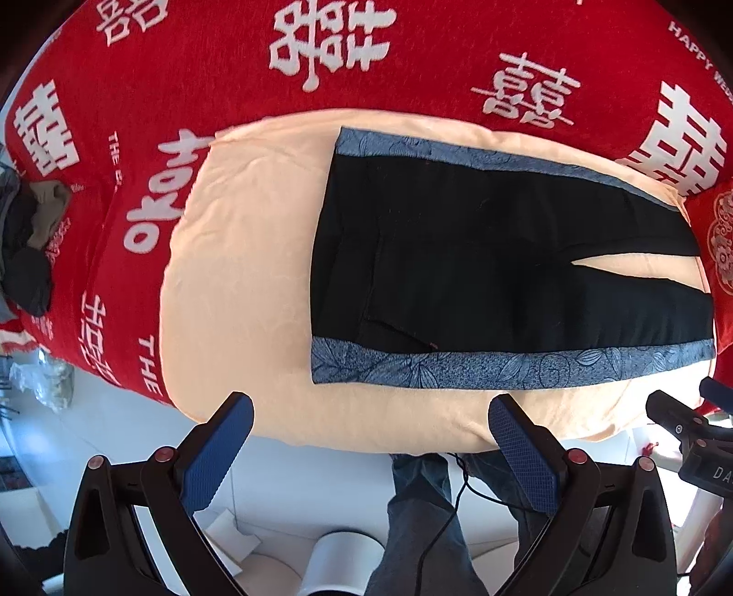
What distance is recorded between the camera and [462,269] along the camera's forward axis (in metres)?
0.300

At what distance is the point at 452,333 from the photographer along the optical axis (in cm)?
28.1

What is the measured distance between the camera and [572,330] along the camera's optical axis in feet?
0.880

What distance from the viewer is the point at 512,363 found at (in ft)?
0.891

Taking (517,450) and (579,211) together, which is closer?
(517,450)

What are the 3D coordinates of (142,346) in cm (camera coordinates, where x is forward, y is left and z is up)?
(32.1, 34.0, -5.8)

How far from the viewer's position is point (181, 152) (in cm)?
41.8

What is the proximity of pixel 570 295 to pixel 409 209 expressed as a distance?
223 millimetres

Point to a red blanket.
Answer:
[183,82]

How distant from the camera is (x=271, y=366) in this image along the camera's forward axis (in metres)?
0.304

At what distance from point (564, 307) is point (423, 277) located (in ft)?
0.576

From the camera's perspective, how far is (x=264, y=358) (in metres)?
0.306

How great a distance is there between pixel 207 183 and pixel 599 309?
1.944 ft

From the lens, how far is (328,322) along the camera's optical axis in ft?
0.914

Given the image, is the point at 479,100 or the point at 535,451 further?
the point at 479,100

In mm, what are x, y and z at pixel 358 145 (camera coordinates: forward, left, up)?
(348, 13, 229)

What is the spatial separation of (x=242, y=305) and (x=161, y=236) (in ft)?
0.703

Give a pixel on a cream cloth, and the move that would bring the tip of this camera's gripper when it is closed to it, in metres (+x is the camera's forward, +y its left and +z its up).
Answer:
(238, 274), offset (0.193, 0.160, 0.076)
